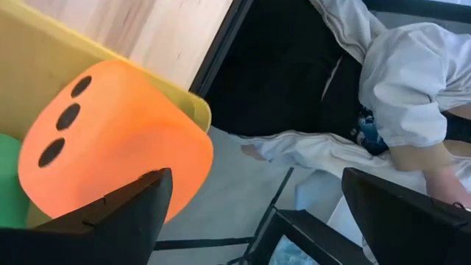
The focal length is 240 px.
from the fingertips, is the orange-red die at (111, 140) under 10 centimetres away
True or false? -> True.
